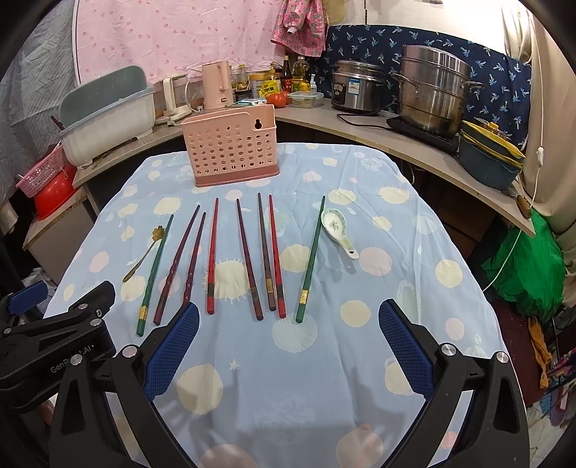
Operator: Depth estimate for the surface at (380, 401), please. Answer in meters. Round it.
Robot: around 0.16 m
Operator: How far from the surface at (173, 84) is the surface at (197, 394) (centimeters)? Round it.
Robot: around 107 cm
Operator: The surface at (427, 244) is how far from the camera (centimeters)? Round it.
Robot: around 30 cm
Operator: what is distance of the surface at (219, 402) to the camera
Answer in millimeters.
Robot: around 162 mm
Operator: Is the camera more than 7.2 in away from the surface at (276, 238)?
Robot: yes
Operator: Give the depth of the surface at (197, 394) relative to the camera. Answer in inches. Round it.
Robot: around 6 in
